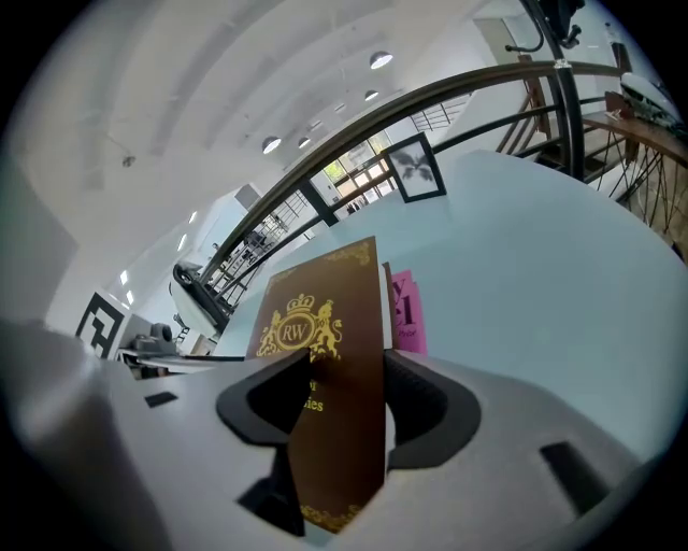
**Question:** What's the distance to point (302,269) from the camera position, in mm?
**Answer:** 158 millimetres.

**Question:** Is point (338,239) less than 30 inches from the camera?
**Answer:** Yes.

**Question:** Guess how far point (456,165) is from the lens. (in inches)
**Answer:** 15.5 inches.

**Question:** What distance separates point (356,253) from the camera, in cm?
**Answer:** 13.9 centimetres.

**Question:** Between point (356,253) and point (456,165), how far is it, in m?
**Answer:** 0.519 metres.

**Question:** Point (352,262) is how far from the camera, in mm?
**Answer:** 136 millimetres.

